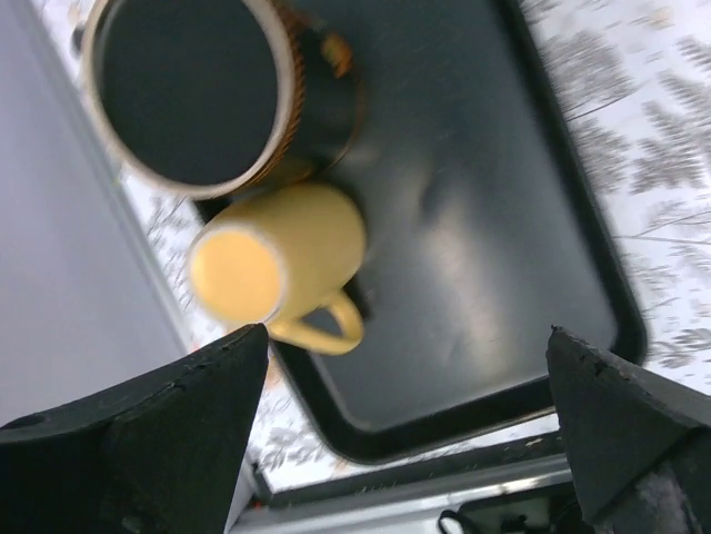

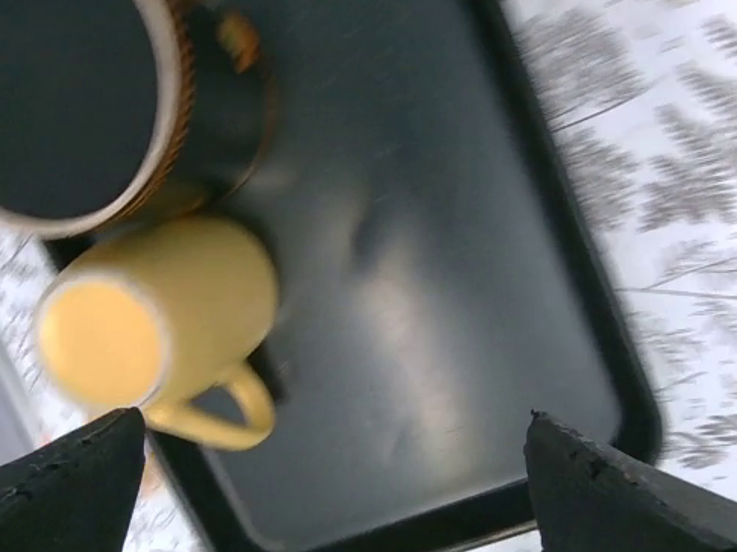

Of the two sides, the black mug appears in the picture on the left.
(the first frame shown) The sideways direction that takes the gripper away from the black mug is right.
